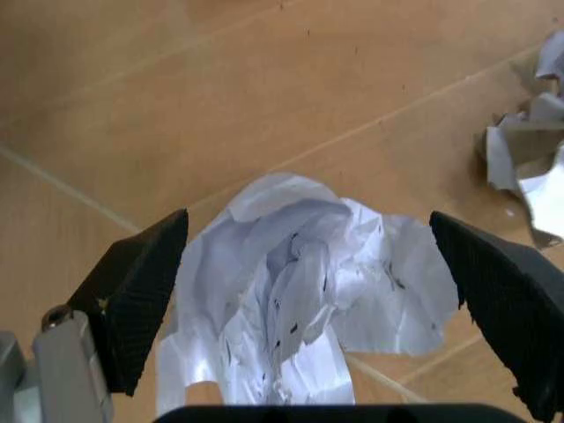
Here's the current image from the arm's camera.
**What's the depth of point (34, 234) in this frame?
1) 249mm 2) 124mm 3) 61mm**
1)

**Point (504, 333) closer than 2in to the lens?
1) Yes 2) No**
2)

